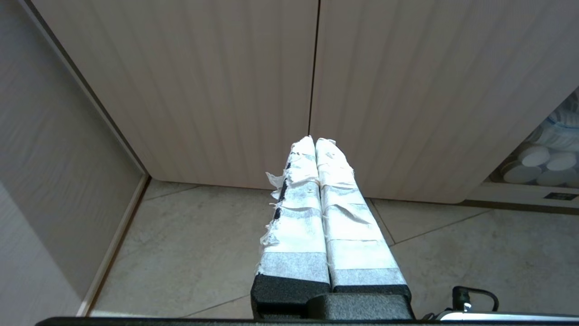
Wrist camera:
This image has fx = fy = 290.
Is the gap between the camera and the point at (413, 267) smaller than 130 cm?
Yep
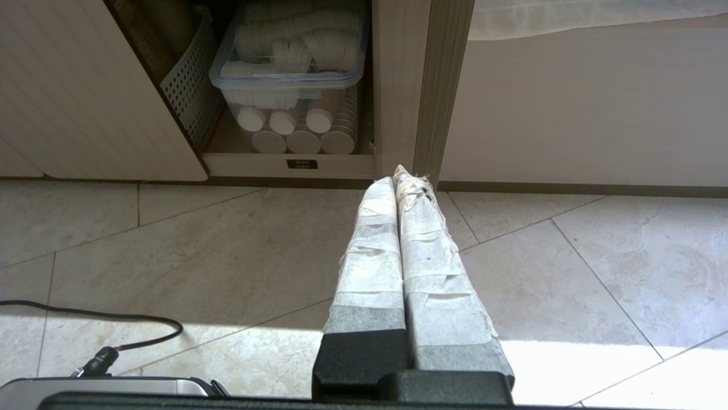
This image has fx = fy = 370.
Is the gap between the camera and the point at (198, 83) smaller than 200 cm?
Yep
